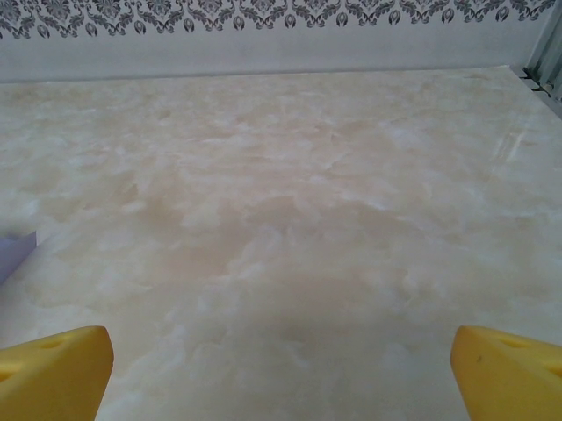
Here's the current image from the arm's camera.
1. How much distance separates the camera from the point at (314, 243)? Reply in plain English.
Measured from the camera, the point at (314, 243) is 22 cm away.
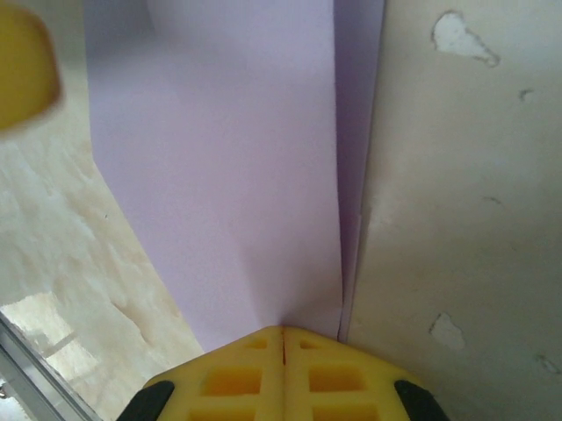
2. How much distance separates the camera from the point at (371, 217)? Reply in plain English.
Measured from the camera, the point at (371, 217) is 7 cm away.
